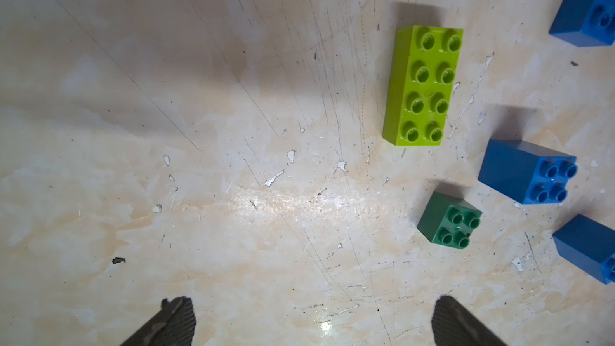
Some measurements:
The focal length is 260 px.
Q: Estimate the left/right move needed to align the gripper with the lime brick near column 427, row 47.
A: Right: 64mm
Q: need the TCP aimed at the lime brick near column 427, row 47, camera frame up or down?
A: Up
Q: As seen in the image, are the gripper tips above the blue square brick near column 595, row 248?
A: No
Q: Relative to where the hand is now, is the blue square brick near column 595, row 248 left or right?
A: Right
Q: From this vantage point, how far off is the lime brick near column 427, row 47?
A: 141mm
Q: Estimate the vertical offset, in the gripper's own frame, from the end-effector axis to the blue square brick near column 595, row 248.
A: Down: 71mm
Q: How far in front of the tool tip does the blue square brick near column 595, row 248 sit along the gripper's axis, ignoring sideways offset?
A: 105mm
